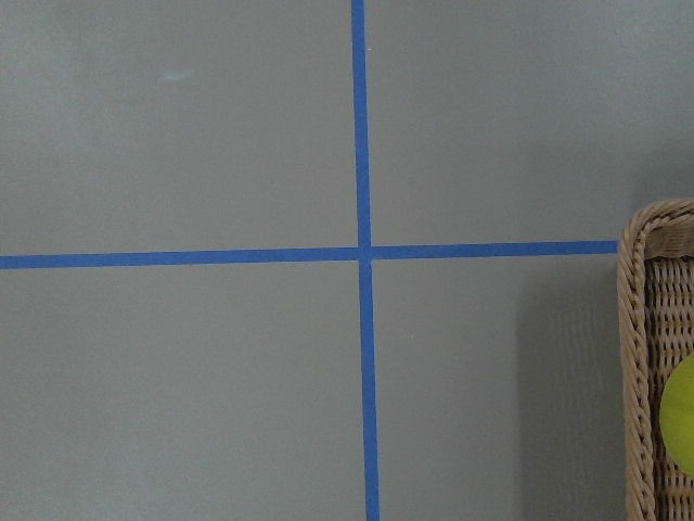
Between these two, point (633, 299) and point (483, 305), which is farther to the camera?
point (483, 305)

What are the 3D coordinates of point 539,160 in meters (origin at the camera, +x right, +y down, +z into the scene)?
(0.150, -0.080, 0.393)

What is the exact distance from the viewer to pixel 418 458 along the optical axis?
0.384 m

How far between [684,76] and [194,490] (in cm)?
50.0

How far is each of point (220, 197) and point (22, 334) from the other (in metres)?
0.191

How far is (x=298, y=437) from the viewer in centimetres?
38.7

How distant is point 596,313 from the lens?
1.264 ft

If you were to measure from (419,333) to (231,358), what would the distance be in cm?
14.7

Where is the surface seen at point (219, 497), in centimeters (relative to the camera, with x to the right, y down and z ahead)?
(-9.8, 18.0, 38.6)

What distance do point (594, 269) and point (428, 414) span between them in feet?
0.555

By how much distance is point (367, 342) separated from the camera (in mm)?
389

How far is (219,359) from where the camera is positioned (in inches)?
15.40

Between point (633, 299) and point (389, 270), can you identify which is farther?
point (389, 270)

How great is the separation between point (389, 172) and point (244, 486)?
268 mm

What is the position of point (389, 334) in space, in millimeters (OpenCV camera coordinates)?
(33, 56, 389)

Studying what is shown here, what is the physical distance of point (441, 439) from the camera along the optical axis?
1.260ft

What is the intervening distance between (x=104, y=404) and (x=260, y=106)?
0.863ft

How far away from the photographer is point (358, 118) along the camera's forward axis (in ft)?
1.304

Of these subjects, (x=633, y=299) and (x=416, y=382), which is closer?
(x=633, y=299)

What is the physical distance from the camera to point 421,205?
39.3 centimetres

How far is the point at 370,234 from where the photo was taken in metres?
0.393
